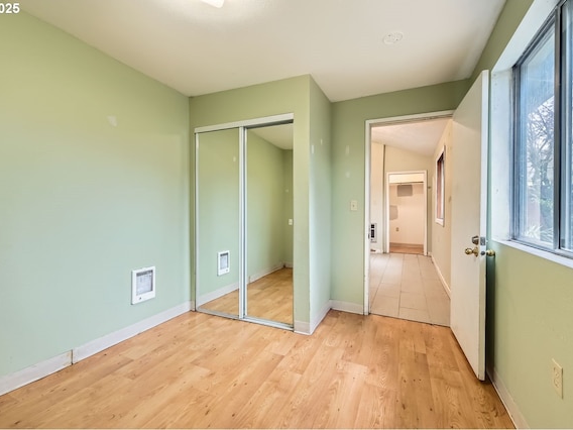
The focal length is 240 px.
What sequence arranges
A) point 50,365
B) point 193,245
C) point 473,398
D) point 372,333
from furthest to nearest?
1. point 193,245
2. point 372,333
3. point 50,365
4. point 473,398

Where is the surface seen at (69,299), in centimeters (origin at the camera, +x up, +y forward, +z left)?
(-64, 191, 163)

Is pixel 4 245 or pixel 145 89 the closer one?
pixel 4 245

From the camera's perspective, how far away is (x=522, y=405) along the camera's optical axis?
1231 millimetres

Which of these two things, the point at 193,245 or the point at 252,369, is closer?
the point at 252,369

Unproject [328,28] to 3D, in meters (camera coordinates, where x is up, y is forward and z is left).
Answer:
(1.32, 1.70, -0.30)

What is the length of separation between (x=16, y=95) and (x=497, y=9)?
10.3 ft

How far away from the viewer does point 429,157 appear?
6222 mm

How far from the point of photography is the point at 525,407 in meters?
1.20

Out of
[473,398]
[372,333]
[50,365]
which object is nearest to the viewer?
[473,398]

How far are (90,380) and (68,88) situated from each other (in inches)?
83.8

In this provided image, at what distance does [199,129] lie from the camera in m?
2.85

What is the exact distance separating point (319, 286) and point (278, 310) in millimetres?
599

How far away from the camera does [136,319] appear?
236 centimetres

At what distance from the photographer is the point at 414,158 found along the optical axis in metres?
6.30

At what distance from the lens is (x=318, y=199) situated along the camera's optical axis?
251 centimetres

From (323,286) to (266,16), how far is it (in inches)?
95.1

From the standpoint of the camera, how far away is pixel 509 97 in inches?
61.0

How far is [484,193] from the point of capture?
1542 millimetres

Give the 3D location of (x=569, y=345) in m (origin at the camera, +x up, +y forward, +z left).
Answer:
(-0.51, 0.89, -1.10)

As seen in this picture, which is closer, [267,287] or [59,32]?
[59,32]

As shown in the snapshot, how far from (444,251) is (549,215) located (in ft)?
9.76

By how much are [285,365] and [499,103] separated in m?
2.39
